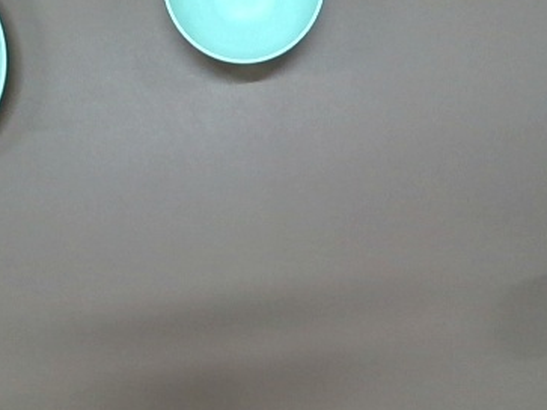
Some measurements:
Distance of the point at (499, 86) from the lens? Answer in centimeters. Approx. 57.6 cm.
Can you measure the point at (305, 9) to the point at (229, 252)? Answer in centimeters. Approx. 22.8 cm.
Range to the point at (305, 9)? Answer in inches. Approx. 20.5 in.
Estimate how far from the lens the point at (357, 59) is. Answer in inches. Approx. 22.2 in.
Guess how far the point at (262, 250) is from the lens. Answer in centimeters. Approx. 56.5 cm.
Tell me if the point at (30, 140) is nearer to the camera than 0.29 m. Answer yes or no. No.
